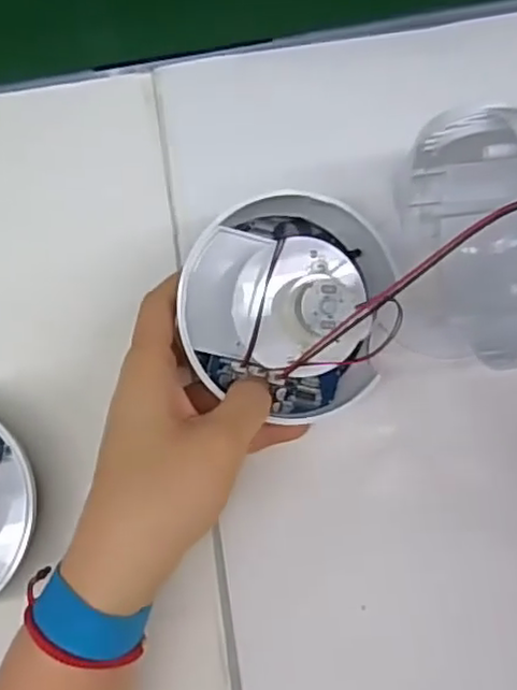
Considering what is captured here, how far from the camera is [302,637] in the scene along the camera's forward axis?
36.9 cm

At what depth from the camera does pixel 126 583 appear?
0.275 m

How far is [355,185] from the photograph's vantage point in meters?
0.387

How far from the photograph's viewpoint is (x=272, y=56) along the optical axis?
1.307 feet

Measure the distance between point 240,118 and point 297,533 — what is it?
232 millimetres

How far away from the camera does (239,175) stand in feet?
1.289

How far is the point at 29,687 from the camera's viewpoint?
27.9 cm

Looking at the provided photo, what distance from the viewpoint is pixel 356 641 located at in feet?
1.212

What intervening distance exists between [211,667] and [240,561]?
54 millimetres

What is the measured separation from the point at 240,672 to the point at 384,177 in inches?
10.62

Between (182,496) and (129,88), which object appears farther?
(129,88)

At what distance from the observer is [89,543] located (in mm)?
278

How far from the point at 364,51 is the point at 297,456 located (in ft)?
0.759

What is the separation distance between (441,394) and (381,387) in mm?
32

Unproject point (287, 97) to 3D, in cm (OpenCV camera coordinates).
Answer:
(1.7, -14.0, 40.0)

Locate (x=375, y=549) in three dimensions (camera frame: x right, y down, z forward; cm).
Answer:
(6.4, 11.1, 38.1)

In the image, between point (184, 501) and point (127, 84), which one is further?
point (127, 84)

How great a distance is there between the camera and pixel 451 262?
36.9 cm

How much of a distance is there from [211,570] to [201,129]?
0.778 ft

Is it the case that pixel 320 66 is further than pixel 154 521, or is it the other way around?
pixel 320 66

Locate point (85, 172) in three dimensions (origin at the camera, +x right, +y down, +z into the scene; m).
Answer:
(-0.096, -0.096, 0.392)
